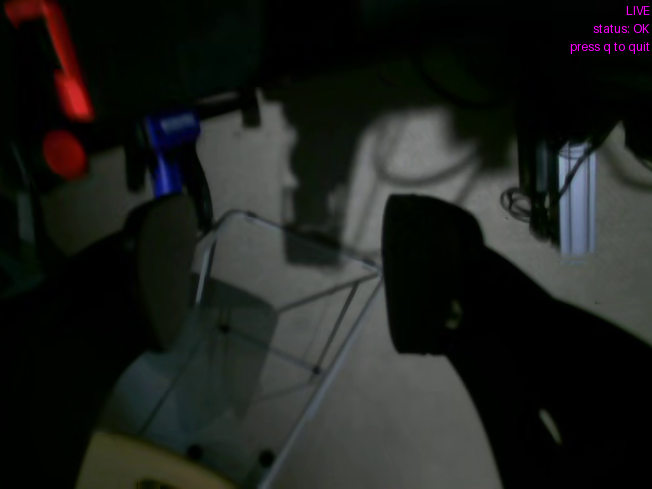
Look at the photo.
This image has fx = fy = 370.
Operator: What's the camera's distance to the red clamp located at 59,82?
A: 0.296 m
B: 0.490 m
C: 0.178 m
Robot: C
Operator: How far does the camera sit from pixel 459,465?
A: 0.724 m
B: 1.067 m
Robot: B
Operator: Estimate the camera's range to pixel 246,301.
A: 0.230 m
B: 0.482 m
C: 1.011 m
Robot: C
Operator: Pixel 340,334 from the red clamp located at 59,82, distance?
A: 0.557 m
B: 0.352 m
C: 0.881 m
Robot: C
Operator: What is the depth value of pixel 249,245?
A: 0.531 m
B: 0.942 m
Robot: B
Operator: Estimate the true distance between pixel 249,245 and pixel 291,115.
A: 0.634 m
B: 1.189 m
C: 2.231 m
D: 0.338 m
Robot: D
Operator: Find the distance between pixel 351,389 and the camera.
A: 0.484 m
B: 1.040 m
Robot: B
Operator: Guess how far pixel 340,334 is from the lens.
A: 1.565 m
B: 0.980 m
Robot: B
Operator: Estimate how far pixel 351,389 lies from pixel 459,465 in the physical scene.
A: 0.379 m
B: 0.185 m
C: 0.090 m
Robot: A
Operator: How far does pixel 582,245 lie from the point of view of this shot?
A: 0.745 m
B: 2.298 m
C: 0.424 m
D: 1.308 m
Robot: A
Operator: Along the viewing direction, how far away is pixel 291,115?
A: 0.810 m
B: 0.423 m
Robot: A
